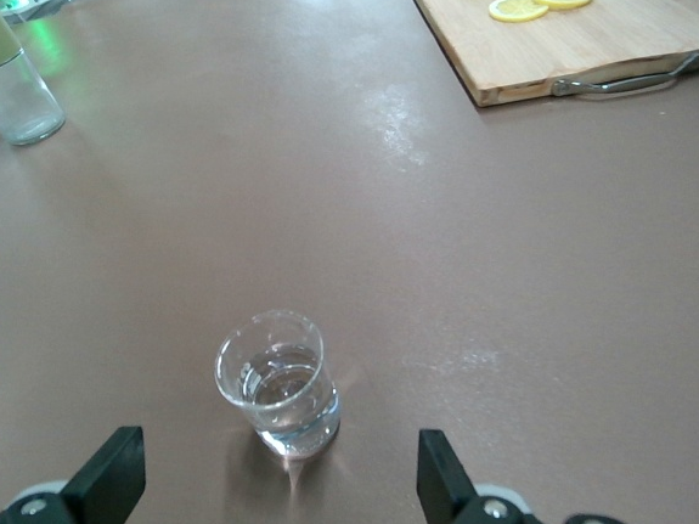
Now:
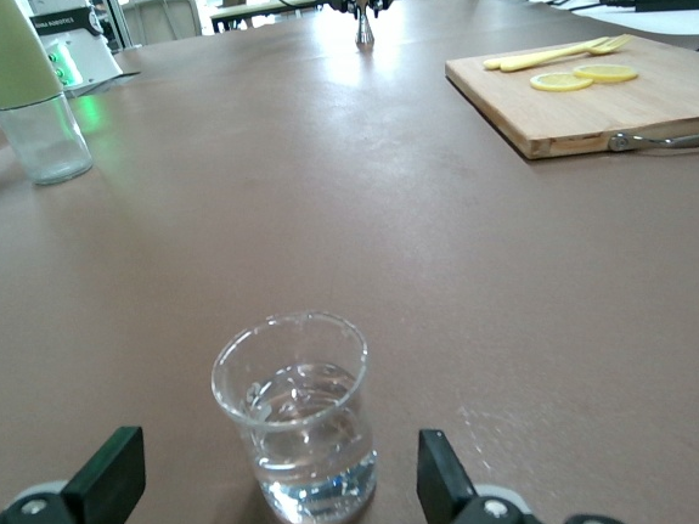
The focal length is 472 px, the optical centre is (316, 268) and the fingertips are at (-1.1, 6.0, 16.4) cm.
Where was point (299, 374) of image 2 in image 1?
[277, 352]
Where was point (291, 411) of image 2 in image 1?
[274, 377]
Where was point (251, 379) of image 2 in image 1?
[242, 362]
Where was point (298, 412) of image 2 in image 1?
[278, 377]
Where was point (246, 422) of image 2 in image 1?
[244, 406]
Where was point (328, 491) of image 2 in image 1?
[307, 433]
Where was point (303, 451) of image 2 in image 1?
[286, 409]
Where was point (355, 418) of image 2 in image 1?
[323, 382]
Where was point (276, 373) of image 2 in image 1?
[261, 353]
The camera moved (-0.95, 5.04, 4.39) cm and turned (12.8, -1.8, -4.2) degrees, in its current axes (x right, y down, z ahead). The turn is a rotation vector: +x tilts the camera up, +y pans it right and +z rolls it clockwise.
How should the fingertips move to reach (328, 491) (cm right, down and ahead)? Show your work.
In image 1: (307, 433)
Lens distortion: small
Without the rotation = (307, 433) rotated by (-12.8, 1.8, 4.2) degrees = (304, 563)
Parallax in y = 563 - 491 = 72 px
Pixels from centre = 563 - 268 = 295 px
Depth = (focal length · move down - pixels from centre · move ahead) / parallax = (472 · 5.04 - 295 · 4.39) / 72 = (2378.88 - 1295.05) / 72 = 1083.83 / 72 = 15.1 cm
Right of the camera = (x - centre x) · depth / focal length = (328 - 316) · 15.1 / 472 = 0.4 cm
Down from the camera = (y - centre y) · depth / focal length = (491 - 268) · 15.1 / 472 = 7.1 cm
From the fingertips = (right, down, depth) - fingertips = (0.4, 7.1, 15.1) - (-1.1, 6.0, 16.4) = (1.5, 1.1, -1.3) cm
Between the fingers? maybe
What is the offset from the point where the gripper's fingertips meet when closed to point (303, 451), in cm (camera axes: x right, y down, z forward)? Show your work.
In image 1: (286, 409)
Lens distortion: small
Without the rotation = (286, 409) rotated by (-12.8, 1.8, 4.2) degrees = (283, 531)
Parallax in y = 531 - 451 = 80 px
Pixels from centre = 531 - 268 = 263 px
Depth = (focal length · move down - pixels from centre · move ahead) / parallax = (472 · 5.04 - 263 · 4.39) / 80 = (2378.88 - 1154.57) / 80 = 1224.31 / 80 = 15.3 cm
Right of the camera = (x - centre x) · depth / focal length = (303 - 316) · 15.3 / 472 = -0.4 cm
Down from the camera = (y - centre y) · depth / focal length = (451 - 268) · 15.3 / 472 = 5.9 cm
From the fingertips = (right, down, depth) - fingertips = (-0.4, 5.9, 15.3) - (-1.1, 6.0, 16.4) = (0.7, -0.1, -1.1) cm
Between the fingers? yes
